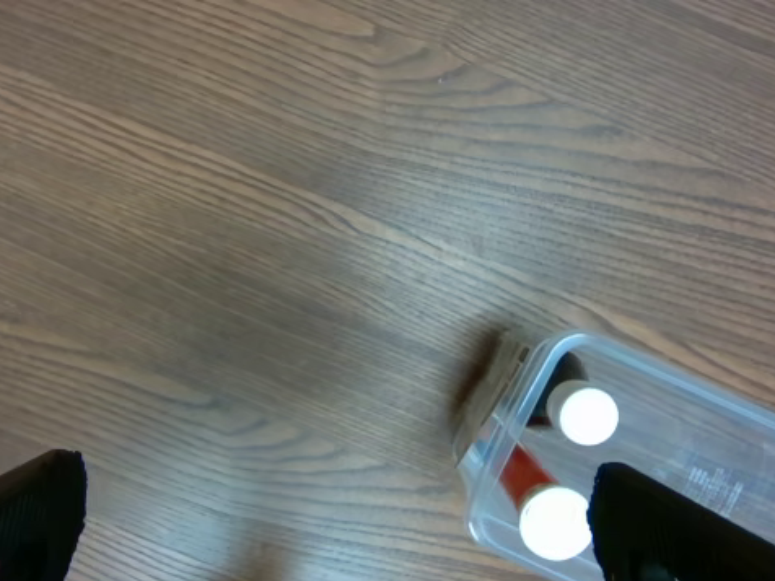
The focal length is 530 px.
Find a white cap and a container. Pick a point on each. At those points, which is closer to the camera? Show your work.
White cap: at (582, 406), depth ~ 26.3 cm
Container: at (741, 458), depth ~ 38.4 cm
Comparison: 26.3 < 38.4
Closer to the camera: white cap
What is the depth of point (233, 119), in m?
0.363
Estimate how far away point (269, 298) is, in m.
0.373
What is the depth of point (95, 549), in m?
0.389
